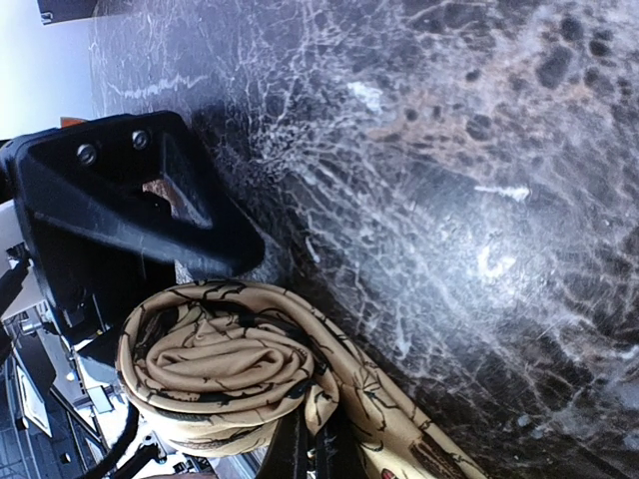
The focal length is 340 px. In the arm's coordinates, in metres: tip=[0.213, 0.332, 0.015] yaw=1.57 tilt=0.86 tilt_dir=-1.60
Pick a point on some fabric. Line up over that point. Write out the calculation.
Fabric: pixel (218, 358)
Spot straight below the gripper: (311, 413)
Error right in the picture ~ -0.010 m
Error up in the picture ~ 0.029 m
Picture right, in the arm's axes = (cos(yaw), sin(yaw)) = (cos(1.57), sin(1.57)) = (0.001, 1.000)
Picture up, in the arm's axes = (-sin(yaw), cos(yaw)) = (-1.000, 0.001)
Move = error right * picture right + error up * picture up = -0.010 * (0.001, 1.000) + 0.029 * (-1.000, 0.001) = (-0.029, -0.010) m
Goal = tip + move = (0.213, 0.332) + (-0.029, -0.010) = (0.184, 0.322) m
Distance to move = sqrt((-0.029)**2 + (-0.010)**2) = 0.031 m
Lined up before moving (within 0.02 m)? 0.031 >= 0.02, so no
